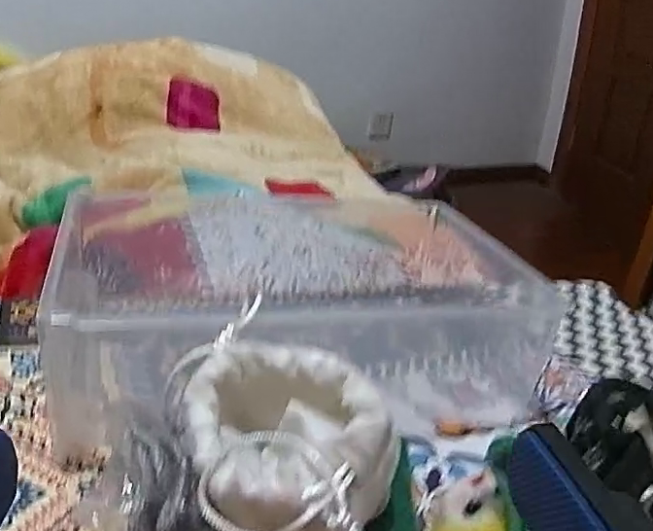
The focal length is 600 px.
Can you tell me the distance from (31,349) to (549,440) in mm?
294

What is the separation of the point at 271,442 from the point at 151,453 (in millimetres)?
54

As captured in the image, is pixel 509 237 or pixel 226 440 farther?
pixel 509 237

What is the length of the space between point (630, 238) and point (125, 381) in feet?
7.26

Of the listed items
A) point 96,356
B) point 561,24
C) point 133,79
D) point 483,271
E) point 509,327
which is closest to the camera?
point 96,356

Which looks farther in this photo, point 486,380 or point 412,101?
point 412,101

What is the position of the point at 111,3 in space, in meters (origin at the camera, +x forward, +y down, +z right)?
(1.445, -0.719, -0.574)

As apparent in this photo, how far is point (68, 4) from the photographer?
1391mm

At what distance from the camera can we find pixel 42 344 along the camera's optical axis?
20.9 centimetres

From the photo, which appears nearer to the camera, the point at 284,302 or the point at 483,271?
the point at 483,271

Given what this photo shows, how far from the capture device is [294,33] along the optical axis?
5.690 feet

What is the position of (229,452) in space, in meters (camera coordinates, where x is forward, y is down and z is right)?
(0.174, 0.057, -0.029)

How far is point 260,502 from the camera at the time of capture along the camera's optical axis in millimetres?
160

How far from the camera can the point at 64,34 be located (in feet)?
4.68

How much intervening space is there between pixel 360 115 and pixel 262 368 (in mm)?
1861

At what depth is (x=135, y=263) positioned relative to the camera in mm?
383

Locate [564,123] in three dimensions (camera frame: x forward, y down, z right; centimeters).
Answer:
(230.8, -58.3, 99.9)

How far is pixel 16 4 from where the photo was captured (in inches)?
52.03

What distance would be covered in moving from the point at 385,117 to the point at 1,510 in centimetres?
203.9

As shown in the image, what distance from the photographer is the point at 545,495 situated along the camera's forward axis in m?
0.10

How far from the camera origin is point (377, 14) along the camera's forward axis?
5.977 feet

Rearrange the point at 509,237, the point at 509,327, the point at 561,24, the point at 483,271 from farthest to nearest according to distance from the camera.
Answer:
the point at 561,24
the point at 509,237
the point at 483,271
the point at 509,327

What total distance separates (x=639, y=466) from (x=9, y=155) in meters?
0.80
